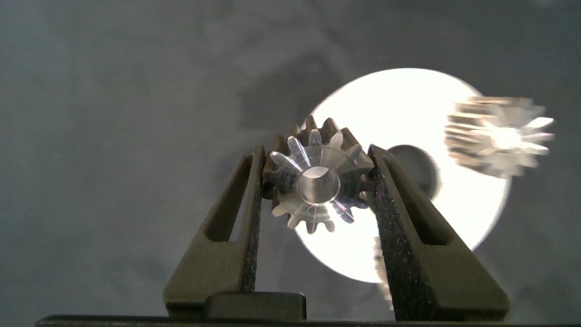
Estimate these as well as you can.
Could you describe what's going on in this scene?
Two dark gripper fingers are holding a shiny metal gear with a hole through its middle. Below it, a round white plate with a dark center rests on a dark grey surface, with another toothed metal piece at its right side and part of one more near its bottom edge.
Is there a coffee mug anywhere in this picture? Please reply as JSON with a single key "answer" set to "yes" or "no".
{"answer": "no"}
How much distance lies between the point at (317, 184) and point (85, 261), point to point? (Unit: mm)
About 179 mm
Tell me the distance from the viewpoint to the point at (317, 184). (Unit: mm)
About 112 mm
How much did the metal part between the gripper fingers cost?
The photo gives no way to tell what it cost.
